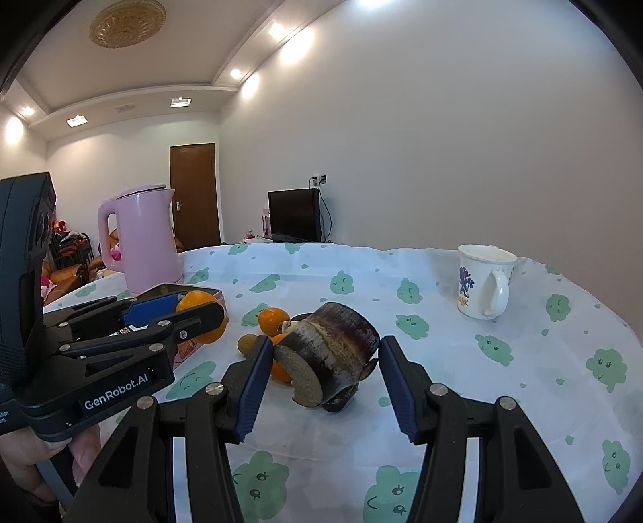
Prompt: I'm wondering whether the cut brown-skinned taro chunk at x=329, y=349 is less wide than 3 centimetres. Yes or no?
Response: no

Prompt: Find the distance between the large orange mandarin at x=271, y=316 and the camera. (Unit: cm) Round it. Say it as you would aloud.
Response: thirty centimetres

Prompt: Please identify which of the pink kettle and the white mug is nearest the camera.
Response: the white mug

Prompt: Where along the depth axis is the cut brown-skinned taro chunk at x=329, y=349, counting from the camera? (Unit: cm) Round it. Say it as you would aloud.
Response: ten centimetres

